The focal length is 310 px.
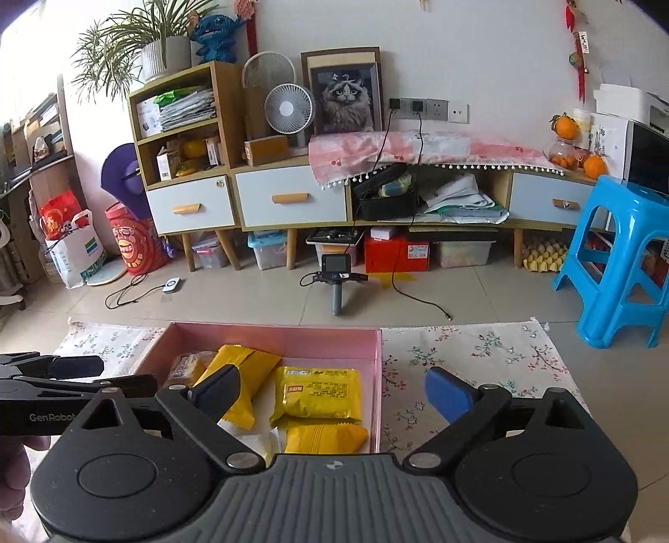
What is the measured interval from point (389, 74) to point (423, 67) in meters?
0.133

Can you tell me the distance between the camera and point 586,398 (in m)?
0.566

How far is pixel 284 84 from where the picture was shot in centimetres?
86.2

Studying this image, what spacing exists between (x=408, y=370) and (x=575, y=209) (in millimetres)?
1019

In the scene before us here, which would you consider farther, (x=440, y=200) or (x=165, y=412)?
(x=440, y=200)

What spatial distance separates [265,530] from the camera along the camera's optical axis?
3.7 centimetres

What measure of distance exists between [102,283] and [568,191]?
204.6 centimetres

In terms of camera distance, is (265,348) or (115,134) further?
(115,134)

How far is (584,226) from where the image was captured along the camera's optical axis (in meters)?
0.759

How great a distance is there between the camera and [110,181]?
95.9cm

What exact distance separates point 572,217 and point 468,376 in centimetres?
97.8

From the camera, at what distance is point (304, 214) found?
1.005 meters

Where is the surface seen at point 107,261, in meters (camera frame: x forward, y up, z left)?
(1.422, 0.196, 1.307)

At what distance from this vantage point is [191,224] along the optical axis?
41.50 inches

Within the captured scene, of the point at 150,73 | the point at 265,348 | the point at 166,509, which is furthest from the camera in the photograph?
the point at 150,73

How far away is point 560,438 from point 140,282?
148.5 cm

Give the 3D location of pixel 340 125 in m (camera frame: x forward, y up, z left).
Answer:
(1.048, 0.643, -0.019)

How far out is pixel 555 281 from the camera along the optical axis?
92.4 cm

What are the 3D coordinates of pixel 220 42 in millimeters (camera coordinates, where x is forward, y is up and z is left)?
(817, 955, 435)

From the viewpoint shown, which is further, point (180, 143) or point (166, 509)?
point (180, 143)

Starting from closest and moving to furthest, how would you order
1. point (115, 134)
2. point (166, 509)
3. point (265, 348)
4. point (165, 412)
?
point (166, 509)
point (165, 412)
point (265, 348)
point (115, 134)

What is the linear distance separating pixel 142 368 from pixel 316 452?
0.708 ft

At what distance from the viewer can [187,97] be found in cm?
79.0
